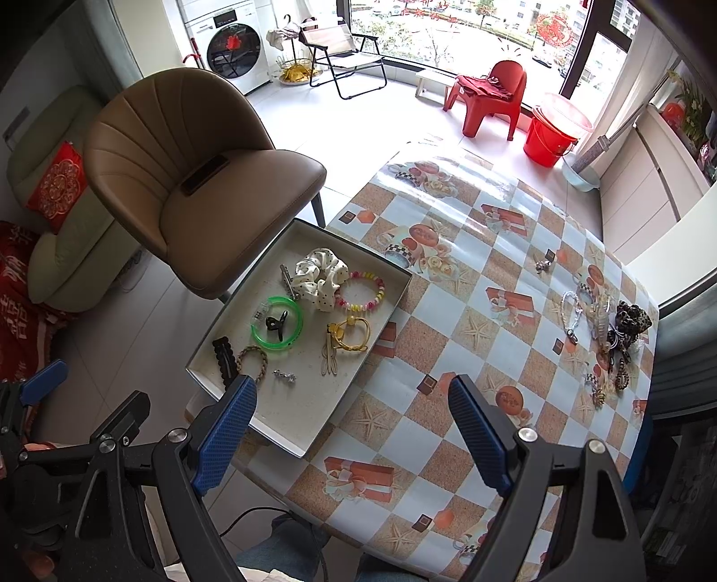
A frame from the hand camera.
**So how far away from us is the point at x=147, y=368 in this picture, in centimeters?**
~93.6 centimeters

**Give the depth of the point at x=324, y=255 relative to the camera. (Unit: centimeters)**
~40.6 centimeters

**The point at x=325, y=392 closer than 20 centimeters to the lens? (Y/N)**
N

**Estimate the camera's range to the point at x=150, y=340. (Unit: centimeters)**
~98.0 centimeters

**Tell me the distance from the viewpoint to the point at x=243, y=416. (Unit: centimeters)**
~10.3 centimeters

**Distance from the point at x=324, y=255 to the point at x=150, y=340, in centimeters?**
~104.9 centimeters

